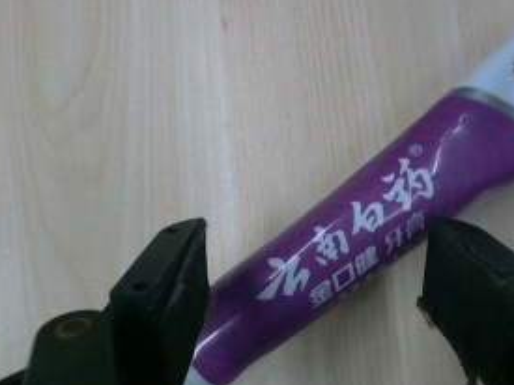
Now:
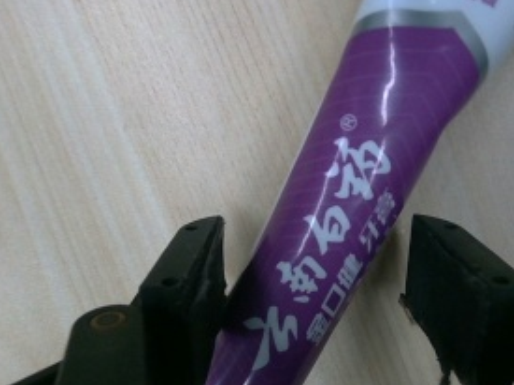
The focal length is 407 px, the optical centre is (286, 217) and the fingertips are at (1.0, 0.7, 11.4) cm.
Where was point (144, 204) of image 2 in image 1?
[222, 188]
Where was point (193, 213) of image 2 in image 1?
[259, 204]
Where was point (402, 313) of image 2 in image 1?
[420, 316]
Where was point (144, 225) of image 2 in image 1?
[217, 203]
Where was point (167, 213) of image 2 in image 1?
[237, 198]
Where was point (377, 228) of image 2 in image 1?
[402, 238]
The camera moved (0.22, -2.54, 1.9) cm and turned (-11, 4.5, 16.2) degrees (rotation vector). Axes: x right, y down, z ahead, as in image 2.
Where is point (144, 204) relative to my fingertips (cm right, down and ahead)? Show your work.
Match in image 1: (222, 188)
Lens distortion: small
Corrected for the turn = (222, 188) rotated by (11, -4.5, -16.2) degrees = (170, 132)
Shift in y = 132 - 204 = -72 px
Pixels from centre = 132 - 217 = -85 px
Depth = (focal length * move down - pixels from centre * move ahead) / shift = (407 * (-2.54) - (-85) * 1.9) / (-72) = (-1033.78 - (-161.5)) / (-72) = -872.28 / (-72) = 12.1 cm
Right of the camera = (x - centre x) * depth / focal length = (144 - 286) * 12.1 / 407 = -4.2 cm
Down from the camera = (y - centre y) * depth / focal length = (204 - 217) * 12.1 / 407 = -0.4 cm
From the fingertips = (right, down, depth) - fingertips = (-4.2, -0.4, 12.1) - (1.0, 0.7, 11.4) = (-5.2, -1.1, 0.7) cm
If I closed now, would that point be between the fingertips? no
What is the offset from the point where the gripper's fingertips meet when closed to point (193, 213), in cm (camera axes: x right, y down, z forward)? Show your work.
Match in image 1: (259, 204)
Lens distortion: small
Corrected for the turn = (259, 204) rotated by (11, -4.5, -16.2) degrees = (212, 138)
Shift in y = 138 - 213 = -75 px
Pixels from centre = 138 - 217 = -79 px
Depth = (focal length * move down - pixels from centre * move ahead) / shift = (407 * (-2.54) - (-79) * 1.9) / (-75) = (-1033.78 - (-150.1)) / (-75) = -883.68 / (-75) = 11.8 cm
Right of the camera = (x - centre x) * depth / focal length = (193 - 286) * 11.8 / 407 = -2.7 cm
Down from the camera = (y - centre y) * depth / focal length = (213 - 217) * 11.8 / 407 = -0.1 cm
From the fingertips = (right, down, depth) - fingertips = (-2.7, -0.1, 11.8) - (1.0, 0.7, 11.4) = (-3.7, -0.8, 0.4) cm
If I closed now, would that point be between the fingertips? maybe
